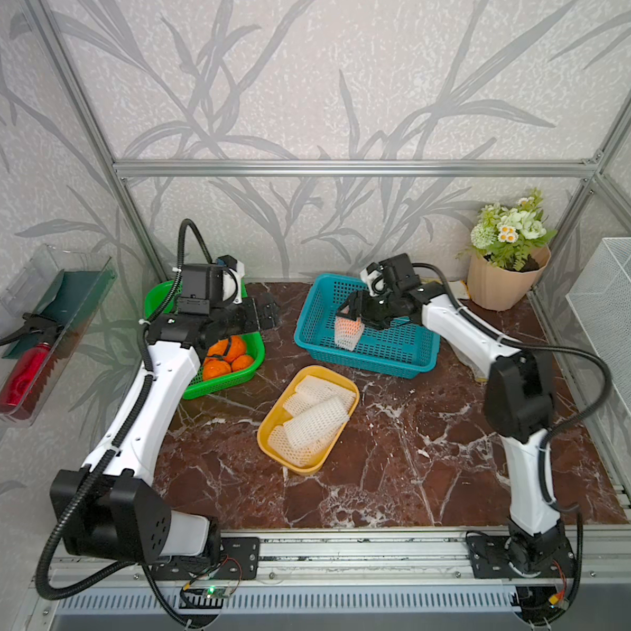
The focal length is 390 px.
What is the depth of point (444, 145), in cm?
94.1
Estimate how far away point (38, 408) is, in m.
0.599
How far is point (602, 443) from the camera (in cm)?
95.0
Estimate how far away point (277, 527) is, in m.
0.791
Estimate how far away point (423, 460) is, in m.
0.879
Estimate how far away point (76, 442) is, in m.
0.864
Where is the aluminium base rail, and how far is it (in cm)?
(422, 579), 73.7 cm
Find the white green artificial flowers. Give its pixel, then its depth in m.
(512, 236), 0.884 m
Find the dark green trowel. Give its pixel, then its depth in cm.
(82, 295), 69.9 cm
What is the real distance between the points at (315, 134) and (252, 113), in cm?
14.9
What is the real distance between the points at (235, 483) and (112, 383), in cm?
43.3
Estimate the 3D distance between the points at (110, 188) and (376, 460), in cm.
92.2
